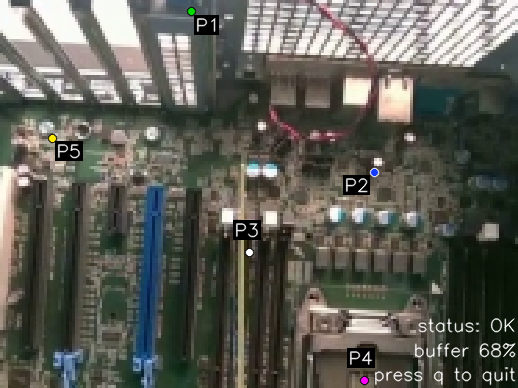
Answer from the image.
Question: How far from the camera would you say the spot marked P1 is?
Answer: About 172 mm from the camera.

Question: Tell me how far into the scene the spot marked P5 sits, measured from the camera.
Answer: I'd estimate 271 mm.

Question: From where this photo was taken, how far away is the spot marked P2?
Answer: 283 mm from the camera.

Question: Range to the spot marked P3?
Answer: It's about 270 mm away.

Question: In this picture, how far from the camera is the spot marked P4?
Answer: 264 mm, roughly.

